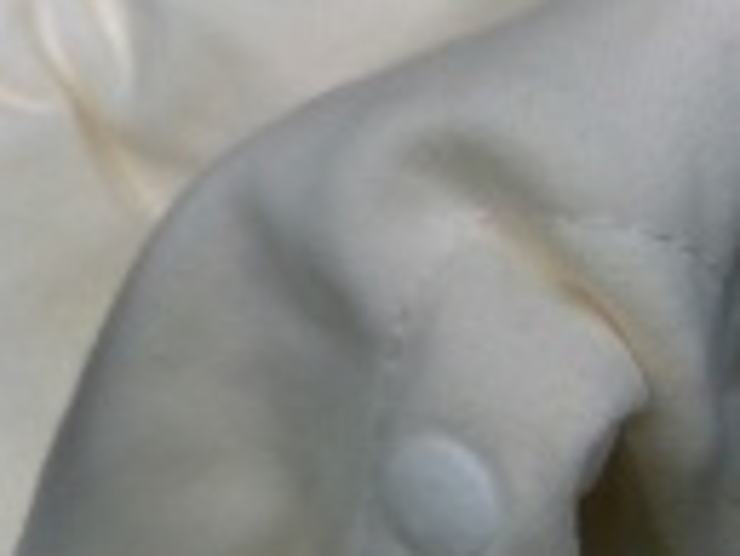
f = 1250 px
In camera coordinates, pixel 31,42 has a depth of 18.8 cm.
The camera sees pixel 197,71 at a depth of 18.1 cm.
Along the camera's viewing axis, pixel 146,77 is 18.4 cm out.
The actual distance between pixel 197,71 and pixel 146,77 is close to 0.9 cm.
The vector from pixel 8,83 to pixel 31,42 has a length of 0.7 cm.
Pixel 8,83 sits 18.8 cm from the camera.
